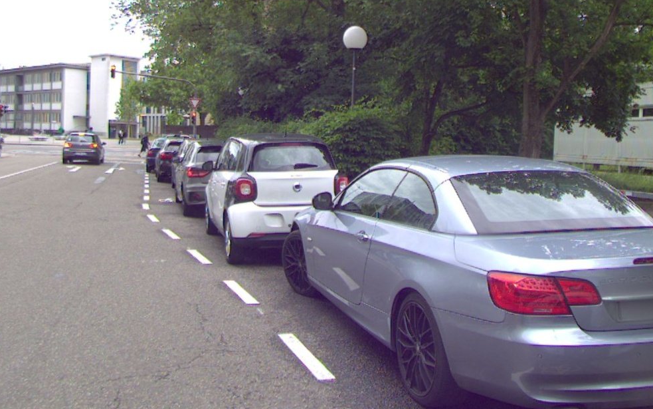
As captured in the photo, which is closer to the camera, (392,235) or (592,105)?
(392,235)

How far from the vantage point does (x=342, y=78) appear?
70.0ft

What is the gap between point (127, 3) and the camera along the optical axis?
31947mm

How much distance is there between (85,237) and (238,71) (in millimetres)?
12013

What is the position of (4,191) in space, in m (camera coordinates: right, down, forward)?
(-7.05, -0.27, 14.00)

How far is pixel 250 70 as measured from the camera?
20.9 meters

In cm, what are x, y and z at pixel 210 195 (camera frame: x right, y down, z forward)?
(-180, -14, 1005)

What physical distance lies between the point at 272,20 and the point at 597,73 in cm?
924

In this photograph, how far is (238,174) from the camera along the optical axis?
785cm

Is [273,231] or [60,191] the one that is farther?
[60,191]

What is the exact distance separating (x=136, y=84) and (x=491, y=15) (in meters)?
65.5

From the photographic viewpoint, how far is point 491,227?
3.76m

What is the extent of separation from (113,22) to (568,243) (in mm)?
33203

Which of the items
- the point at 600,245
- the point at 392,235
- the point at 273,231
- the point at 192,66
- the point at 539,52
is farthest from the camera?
the point at 192,66

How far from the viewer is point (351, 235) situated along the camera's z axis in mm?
5090

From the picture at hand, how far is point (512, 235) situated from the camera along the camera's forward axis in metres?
3.50

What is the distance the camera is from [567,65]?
1430 cm

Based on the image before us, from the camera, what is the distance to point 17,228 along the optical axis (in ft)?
30.5

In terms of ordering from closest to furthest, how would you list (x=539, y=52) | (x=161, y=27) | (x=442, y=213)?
(x=442, y=213)
(x=539, y=52)
(x=161, y=27)

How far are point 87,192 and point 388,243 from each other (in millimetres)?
11851

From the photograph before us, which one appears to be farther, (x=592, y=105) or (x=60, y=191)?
(x=592, y=105)

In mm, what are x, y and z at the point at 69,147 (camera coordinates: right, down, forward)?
(-12110, -2558, 30121)

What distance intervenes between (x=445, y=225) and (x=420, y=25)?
13.0 meters
